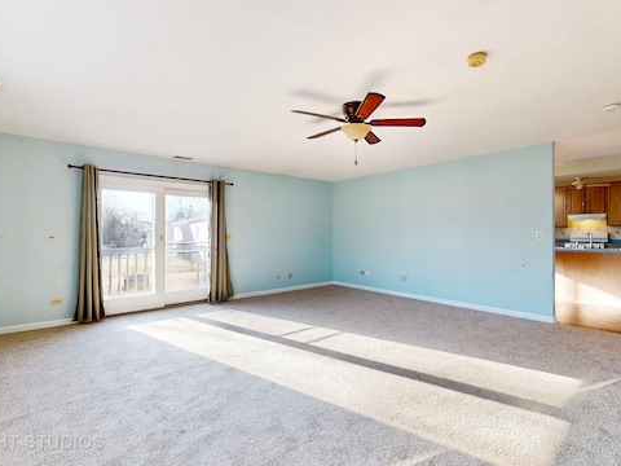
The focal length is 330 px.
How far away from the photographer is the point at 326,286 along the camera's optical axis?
747 centimetres

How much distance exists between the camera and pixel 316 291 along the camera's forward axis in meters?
6.90

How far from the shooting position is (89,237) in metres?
4.88

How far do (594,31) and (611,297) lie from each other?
5.10 meters

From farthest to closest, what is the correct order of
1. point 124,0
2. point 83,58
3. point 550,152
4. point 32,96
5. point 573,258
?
point 573,258, point 550,152, point 32,96, point 83,58, point 124,0

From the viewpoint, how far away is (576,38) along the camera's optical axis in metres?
2.02

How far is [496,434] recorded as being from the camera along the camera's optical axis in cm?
198

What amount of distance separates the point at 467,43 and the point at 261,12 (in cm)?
132

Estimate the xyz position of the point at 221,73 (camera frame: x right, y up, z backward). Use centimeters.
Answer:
(-68, 125, -268)

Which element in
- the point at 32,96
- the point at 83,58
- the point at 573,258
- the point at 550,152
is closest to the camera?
the point at 83,58

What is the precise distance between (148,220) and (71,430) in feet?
12.6

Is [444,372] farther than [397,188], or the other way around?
[397,188]

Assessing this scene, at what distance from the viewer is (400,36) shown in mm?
2086

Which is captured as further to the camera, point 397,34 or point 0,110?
point 0,110

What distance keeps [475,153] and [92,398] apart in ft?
17.9

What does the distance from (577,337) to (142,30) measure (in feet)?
16.6

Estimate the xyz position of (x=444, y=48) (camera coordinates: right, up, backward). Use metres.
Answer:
(0.91, 1.24, -2.19)

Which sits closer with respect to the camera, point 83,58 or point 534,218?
point 83,58

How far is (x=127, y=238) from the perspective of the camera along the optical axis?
5425 millimetres

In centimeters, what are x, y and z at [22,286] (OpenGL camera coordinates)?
(-366, -69, -457)

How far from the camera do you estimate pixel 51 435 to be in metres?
2.20

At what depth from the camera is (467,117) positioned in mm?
3450

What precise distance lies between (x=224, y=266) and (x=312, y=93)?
13.0 feet
